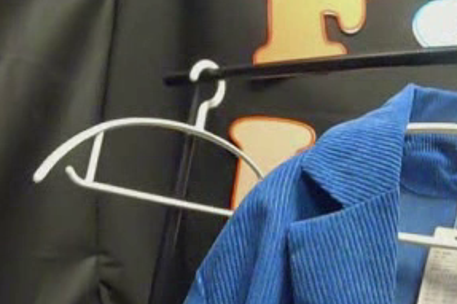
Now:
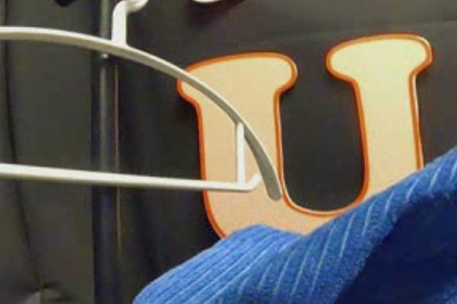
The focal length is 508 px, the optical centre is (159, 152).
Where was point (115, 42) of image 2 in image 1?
[198, 126]
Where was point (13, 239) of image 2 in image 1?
[87, 216]
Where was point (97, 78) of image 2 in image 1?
[185, 144]
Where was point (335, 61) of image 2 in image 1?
hidden
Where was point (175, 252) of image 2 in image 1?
[198, 245]
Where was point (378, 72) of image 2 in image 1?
hidden
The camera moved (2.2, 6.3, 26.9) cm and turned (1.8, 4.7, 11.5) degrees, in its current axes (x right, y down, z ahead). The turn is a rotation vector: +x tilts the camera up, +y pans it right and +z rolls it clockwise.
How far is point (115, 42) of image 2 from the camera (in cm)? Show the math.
Match in image 1: (198, 126)
Lens distortion: too large to triangulate
Depth by eye ~ 33.1 cm
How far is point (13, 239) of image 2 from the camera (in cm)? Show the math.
Match in image 1: (87, 216)
Lens distortion: too large to triangulate
Depth by eye ~ 74.4 cm
